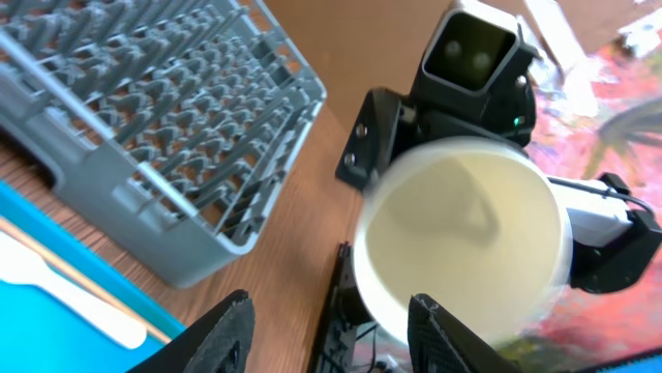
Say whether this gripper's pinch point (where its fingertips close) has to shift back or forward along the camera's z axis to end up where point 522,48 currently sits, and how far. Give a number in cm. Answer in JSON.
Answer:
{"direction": "forward", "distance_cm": 9.7}

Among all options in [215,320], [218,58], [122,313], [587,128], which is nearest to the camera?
[215,320]

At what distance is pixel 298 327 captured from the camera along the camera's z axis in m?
0.499

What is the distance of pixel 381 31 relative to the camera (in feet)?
2.817

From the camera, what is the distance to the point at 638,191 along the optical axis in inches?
37.67

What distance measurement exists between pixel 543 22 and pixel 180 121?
2.803 ft

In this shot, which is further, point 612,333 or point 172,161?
point 612,333

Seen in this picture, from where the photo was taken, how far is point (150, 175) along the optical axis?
0.293 meters

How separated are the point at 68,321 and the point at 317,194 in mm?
477

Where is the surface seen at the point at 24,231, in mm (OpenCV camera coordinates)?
(-263, 38, 284)

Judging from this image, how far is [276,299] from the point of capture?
489 millimetres

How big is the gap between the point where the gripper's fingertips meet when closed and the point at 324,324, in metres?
0.476

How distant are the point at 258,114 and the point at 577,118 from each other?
0.849 metres

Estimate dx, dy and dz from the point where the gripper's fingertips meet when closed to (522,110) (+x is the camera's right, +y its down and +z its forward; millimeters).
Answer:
(159, -97, 181)

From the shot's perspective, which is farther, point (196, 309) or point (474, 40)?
point (196, 309)

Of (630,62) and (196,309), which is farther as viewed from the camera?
(630,62)

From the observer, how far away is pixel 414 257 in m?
0.175

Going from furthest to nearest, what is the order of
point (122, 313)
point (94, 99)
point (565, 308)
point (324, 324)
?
1. point (565, 308)
2. point (324, 324)
3. point (94, 99)
4. point (122, 313)

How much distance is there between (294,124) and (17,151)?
0.411 meters

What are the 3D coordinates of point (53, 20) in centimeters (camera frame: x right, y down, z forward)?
(-28.8, -17.2, 34.4)

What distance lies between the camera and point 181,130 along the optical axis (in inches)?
18.39

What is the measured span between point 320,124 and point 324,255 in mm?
379

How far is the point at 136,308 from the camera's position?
1.068 feet

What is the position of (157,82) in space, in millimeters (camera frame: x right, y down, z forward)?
(-233, -140, 447)

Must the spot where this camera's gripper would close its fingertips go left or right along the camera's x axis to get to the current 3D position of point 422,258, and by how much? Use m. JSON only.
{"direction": "right", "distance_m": 0.048}

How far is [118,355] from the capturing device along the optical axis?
30.2 cm

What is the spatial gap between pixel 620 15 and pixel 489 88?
2.812 feet
